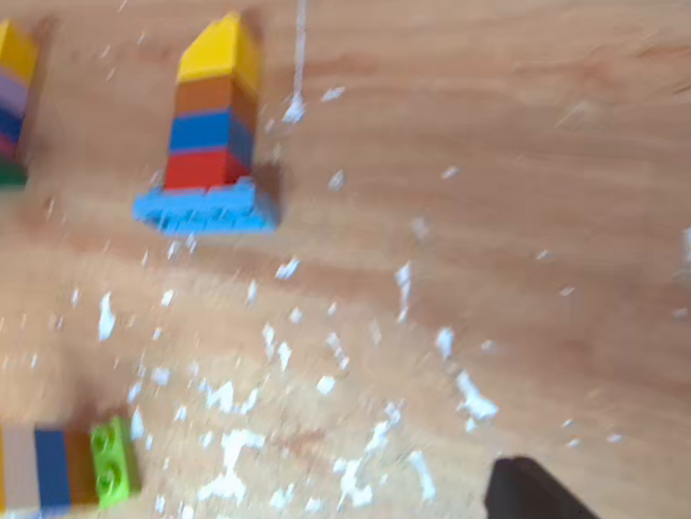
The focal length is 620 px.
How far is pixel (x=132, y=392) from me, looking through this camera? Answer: about 303 mm
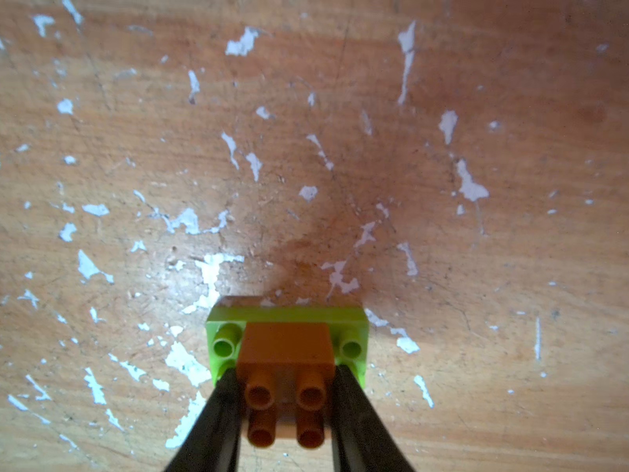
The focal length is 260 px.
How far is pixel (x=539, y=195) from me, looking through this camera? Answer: about 96 mm
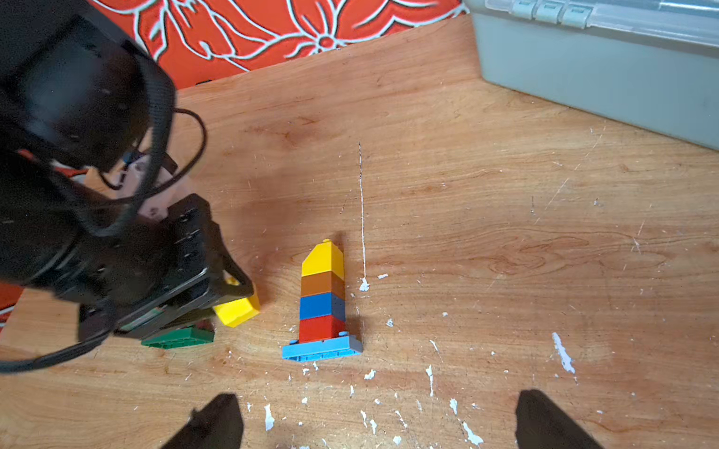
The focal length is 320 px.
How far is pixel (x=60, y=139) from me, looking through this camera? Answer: about 172 mm
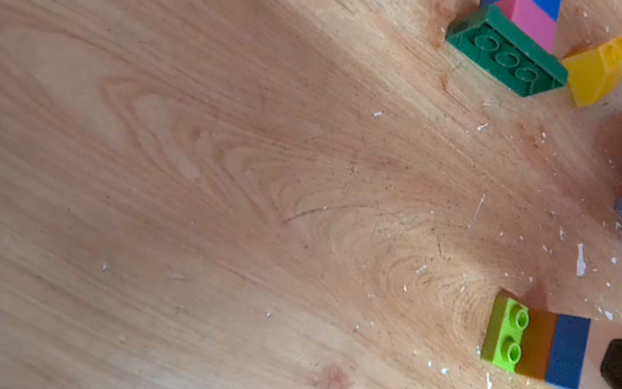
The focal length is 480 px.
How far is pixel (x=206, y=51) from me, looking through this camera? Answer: about 191 mm
